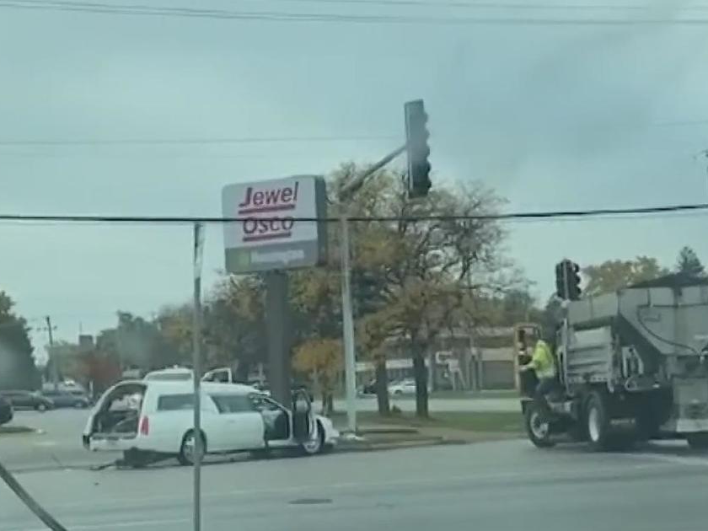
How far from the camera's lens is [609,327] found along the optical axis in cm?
2849

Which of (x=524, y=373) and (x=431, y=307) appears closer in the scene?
(x=524, y=373)

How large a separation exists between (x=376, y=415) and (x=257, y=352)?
488 inches

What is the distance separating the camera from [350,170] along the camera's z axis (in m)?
48.9

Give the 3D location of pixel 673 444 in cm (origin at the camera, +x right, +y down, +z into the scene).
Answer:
(608, 341, 3041)

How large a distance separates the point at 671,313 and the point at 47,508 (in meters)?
12.5

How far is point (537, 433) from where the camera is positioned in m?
30.7

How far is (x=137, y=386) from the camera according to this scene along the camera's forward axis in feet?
104

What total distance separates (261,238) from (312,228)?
173cm

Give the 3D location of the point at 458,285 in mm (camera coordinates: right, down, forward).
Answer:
(3029, 576, 46555)

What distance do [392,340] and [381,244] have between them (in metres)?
3.31

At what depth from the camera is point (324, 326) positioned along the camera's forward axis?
5069cm

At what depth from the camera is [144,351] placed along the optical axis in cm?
7403

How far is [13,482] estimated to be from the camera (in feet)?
31.2

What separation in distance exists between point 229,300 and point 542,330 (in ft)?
77.2

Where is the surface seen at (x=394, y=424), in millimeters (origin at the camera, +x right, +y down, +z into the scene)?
(1137, 4418, 44497)

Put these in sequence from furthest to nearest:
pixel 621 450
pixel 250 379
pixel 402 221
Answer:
pixel 250 379
pixel 402 221
pixel 621 450

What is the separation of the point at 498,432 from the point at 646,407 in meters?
9.66

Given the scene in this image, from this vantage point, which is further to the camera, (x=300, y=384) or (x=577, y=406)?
(x=300, y=384)

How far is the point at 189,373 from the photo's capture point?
3964 cm

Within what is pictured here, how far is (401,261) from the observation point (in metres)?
46.3

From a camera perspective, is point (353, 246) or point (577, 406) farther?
point (353, 246)

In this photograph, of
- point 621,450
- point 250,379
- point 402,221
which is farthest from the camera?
point 250,379
